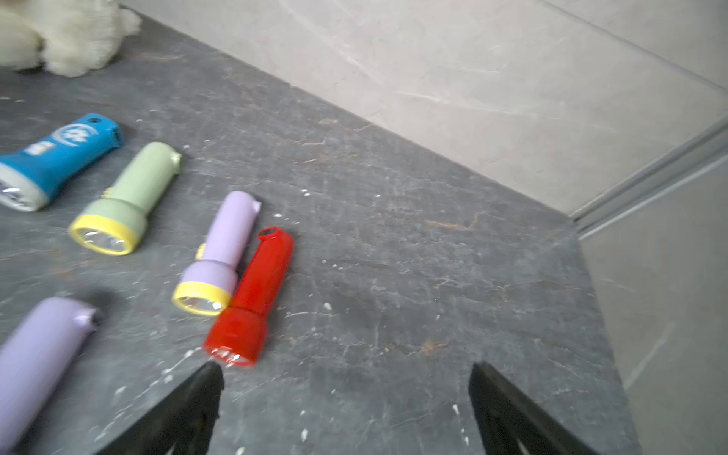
Query: Assess if the point at x=190, y=166 is at a larger distance from the camera than the point at x=209, y=37. Answer in JSON.
Result: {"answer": false}
Query: Find out if the point at x=316, y=112 is farther than 720 mm from the camera
Answer in JSON.
Result: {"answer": false}
Query: What is the direct line distance between the point at x=493, y=388 and the point at x=371, y=411 (mm)? Answer in JSON.
Result: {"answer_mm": 192}
Query: From the point at x=316, y=112, how far is the point at x=209, y=37 (mm)? Answer in JSON.
Result: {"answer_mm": 234}
Query: What's the camera's distance to the point at x=588, y=50 (mm)? Answer in JSON.
Result: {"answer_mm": 332}
